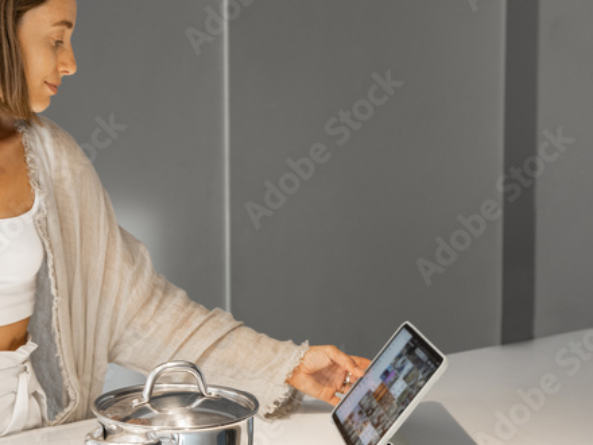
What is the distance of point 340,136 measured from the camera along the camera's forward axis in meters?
3.80

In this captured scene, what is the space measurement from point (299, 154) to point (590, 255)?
1.02 meters

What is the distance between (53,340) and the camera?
5.70 ft

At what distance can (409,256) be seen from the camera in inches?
154

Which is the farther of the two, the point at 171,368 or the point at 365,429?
the point at 365,429

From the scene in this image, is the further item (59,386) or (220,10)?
(220,10)

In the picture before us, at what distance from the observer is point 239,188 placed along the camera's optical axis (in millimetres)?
3686

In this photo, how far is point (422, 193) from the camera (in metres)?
3.85

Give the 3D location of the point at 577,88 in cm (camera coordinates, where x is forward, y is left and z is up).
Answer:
(330, -83, 40)

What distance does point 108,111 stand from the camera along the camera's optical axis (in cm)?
332

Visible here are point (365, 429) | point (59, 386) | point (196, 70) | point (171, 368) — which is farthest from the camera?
point (196, 70)

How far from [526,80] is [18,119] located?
2.17 metres

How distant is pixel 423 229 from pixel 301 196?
1.48 ft

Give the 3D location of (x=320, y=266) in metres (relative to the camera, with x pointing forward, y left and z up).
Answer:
(3.88, -0.08, -0.15)

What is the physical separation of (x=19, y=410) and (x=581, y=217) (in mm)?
2121

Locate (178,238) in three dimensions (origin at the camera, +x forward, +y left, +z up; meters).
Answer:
(3.60, 0.40, -0.05)

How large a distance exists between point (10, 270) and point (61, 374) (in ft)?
0.70

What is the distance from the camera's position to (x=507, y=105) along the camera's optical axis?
12.0ft

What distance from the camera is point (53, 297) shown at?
5.61 ft

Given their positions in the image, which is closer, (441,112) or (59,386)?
(59,386)

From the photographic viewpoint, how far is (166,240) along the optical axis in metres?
3.57

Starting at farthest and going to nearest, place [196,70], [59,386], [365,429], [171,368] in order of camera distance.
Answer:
[196,70]
[59,386]
[365,429]
[171,368]

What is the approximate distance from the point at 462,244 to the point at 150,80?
1.25 meters
